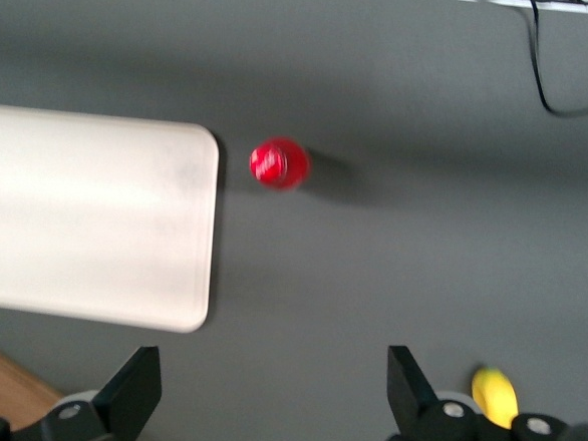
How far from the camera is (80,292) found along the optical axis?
0.517 metres

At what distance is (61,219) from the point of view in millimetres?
507

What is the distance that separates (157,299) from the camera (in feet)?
1.678

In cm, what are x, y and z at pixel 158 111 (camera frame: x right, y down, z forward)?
(-17.0, -13.6, 48.2)

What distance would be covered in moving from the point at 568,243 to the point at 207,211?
1.477 feet

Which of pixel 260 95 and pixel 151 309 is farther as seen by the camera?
pixel 151 309

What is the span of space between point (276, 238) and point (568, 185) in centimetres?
36.1

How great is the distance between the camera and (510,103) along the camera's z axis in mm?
456

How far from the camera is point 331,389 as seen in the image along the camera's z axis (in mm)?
512

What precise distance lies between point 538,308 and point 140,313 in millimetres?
514

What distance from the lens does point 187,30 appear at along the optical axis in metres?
0.468

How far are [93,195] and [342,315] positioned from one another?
14.11 inches

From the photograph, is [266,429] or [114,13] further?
[266,429]

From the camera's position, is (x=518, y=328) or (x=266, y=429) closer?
(x=518, y=328)

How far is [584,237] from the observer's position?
469mm

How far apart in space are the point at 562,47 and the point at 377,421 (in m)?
0.516

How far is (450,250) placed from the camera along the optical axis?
0.481 metres

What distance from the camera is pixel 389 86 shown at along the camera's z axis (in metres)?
0.462

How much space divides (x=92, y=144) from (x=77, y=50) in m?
0.117

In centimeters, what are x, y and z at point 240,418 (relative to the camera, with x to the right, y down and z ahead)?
(-7.3, 27.1, 52.5)

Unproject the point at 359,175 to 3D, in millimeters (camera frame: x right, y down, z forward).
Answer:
(81, -55, 477)
